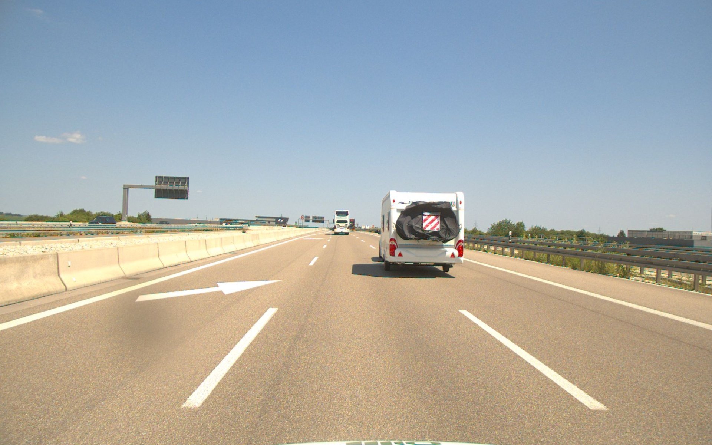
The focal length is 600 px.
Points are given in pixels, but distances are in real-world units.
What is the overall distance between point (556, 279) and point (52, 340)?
563 inches

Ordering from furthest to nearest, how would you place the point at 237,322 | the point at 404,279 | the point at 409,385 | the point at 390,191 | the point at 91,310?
the point at 390,191 → the point at 404,279 → the point at 91,310 → the point at 237,322 → the point at 409,385

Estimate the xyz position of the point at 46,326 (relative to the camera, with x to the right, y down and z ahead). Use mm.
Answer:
(-4625, 1502, 8792)

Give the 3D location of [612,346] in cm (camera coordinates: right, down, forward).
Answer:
(328, 159, 785)

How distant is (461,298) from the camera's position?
12882 millimetres

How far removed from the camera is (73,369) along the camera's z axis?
20.4ft

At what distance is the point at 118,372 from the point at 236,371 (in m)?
1.19

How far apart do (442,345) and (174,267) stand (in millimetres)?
14993

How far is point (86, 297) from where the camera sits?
12177mm

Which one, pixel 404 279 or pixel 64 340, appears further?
pixel 404 279

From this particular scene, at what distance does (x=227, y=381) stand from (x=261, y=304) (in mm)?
5647

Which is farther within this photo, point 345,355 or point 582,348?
point 582,348

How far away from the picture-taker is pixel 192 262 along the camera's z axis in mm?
23512

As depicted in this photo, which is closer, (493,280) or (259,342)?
(259,342)

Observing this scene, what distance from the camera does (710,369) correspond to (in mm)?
6620

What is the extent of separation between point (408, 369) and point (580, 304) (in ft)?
22.8

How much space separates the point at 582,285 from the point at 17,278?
13.5 meters

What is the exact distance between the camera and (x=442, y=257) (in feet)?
55.3

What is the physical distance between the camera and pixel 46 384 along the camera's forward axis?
5681mm

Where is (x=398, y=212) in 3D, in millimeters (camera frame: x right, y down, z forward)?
(1028, -167, 16846)

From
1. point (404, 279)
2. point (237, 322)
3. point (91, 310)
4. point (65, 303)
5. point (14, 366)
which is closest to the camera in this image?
point (14, 366)

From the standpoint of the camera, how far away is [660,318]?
10.5 meters

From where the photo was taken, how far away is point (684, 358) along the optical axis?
7181mm
